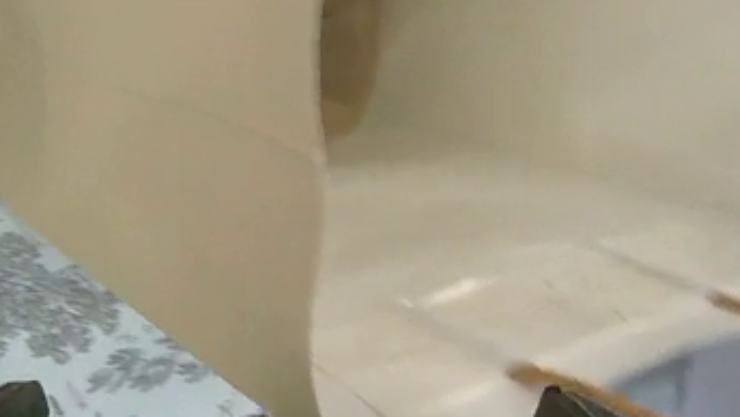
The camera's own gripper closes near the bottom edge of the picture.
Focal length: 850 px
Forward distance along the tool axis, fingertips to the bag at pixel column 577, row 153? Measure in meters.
I'd say 0.169 m.
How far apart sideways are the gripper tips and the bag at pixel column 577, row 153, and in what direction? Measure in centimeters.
For the bag at pixel column 577, row 153: 10.6 cm to the right.
